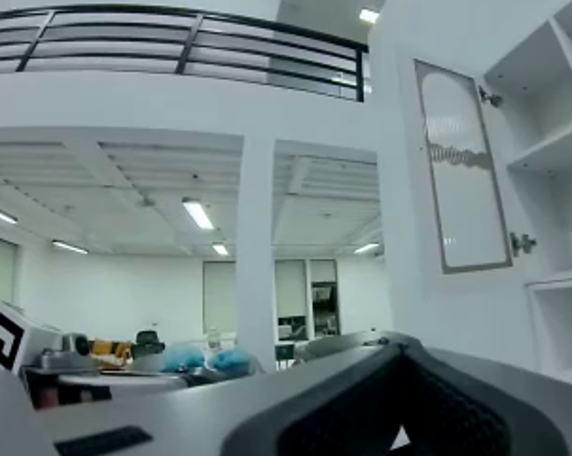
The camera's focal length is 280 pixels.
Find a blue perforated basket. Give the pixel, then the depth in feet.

I don't see a blue perforated basket.

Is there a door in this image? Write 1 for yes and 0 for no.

1

